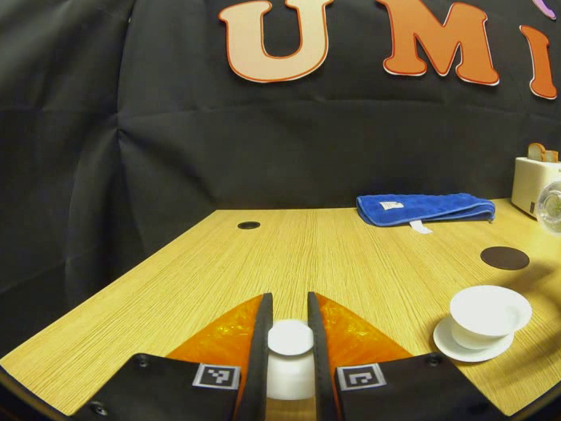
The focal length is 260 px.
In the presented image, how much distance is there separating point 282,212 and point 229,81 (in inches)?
17.83

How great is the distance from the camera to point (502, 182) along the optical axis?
59.3 centimetres

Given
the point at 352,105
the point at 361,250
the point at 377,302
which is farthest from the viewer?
the point at 352,105

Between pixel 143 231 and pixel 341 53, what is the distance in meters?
0.842

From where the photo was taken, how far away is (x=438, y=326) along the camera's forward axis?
0.208m

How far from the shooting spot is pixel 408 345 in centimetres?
21.2

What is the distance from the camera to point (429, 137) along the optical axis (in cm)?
57.1

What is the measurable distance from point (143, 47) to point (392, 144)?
2.653 ft

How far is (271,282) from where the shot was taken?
37.9 cm

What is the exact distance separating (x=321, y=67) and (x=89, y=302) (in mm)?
754

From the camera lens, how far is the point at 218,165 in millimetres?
710

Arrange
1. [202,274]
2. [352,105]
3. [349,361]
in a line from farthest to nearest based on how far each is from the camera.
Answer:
[352,105] → [202,274] → [349,361]

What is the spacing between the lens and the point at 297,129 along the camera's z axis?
0.641m

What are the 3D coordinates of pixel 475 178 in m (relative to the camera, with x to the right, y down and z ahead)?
(0.588, -0.092, 0.601)

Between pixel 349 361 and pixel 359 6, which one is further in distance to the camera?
pixel 359 6

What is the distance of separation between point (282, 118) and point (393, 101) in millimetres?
300

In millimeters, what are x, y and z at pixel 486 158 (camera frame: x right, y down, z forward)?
(623, -161, 570)

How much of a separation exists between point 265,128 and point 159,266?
1.540 ft

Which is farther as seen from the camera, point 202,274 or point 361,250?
point 361,250

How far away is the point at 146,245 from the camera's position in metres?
0.765

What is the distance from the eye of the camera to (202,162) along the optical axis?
27.88 inches

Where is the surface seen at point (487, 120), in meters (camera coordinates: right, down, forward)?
(0.610, -0.281, 0.520)
